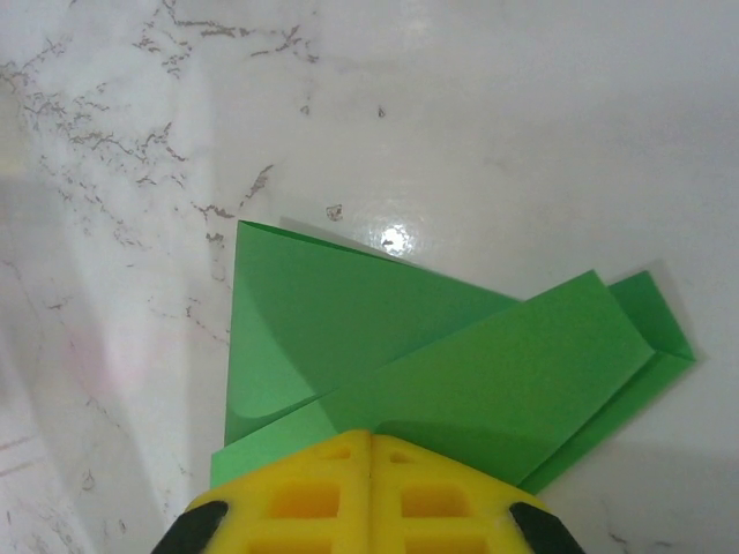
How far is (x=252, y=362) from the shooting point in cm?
10.9

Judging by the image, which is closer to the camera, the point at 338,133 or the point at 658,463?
the point at 658,463

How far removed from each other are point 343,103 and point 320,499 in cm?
7.1

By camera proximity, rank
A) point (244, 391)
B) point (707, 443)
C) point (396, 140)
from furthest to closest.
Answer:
point (244, 391) > point (396, 140) > point (707, 443)

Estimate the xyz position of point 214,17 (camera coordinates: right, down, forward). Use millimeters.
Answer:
(-36, -61, 105)

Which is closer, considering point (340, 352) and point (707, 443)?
point (707, 443)

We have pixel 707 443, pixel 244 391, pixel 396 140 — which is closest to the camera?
pixel 707 443

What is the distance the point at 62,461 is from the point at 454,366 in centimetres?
19.6

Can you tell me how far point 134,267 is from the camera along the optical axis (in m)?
0.139

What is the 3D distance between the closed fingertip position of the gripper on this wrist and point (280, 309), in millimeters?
37

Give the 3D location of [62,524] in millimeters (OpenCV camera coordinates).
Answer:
(-137, 109, 202)

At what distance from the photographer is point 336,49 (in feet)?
0.286

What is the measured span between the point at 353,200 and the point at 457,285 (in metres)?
0.027

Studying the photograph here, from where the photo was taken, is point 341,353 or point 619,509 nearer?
point 619,509

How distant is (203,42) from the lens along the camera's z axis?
108 millimetres

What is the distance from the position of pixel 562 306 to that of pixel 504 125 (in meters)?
0.030

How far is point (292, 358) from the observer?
0.100 metres

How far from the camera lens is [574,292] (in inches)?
2.56

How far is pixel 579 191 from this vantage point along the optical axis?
67mm

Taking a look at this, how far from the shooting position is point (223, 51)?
0.105m

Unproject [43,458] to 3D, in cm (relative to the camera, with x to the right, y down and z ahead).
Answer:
(-14.9, 8.1, 20.5)

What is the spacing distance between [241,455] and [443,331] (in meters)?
0.069

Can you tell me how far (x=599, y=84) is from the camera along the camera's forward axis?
63 mm

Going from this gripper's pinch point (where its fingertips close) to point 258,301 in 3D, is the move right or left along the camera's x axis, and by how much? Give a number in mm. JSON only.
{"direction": "left", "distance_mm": 26}

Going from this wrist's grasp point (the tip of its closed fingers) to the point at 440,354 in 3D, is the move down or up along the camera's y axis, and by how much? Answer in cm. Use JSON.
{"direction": "up", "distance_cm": 2.3}

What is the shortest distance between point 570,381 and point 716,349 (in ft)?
0.061

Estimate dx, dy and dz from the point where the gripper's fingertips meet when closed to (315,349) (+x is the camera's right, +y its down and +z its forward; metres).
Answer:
(-0.012, -0.022, 0.002)
